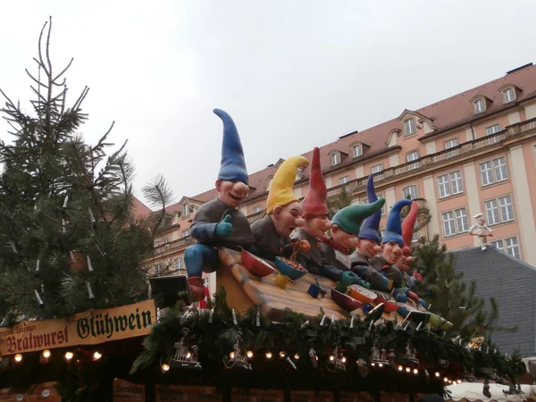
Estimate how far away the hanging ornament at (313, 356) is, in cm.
672.3
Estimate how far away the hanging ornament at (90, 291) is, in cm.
617.6
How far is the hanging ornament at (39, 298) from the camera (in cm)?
628.5
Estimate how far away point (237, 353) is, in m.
6.078
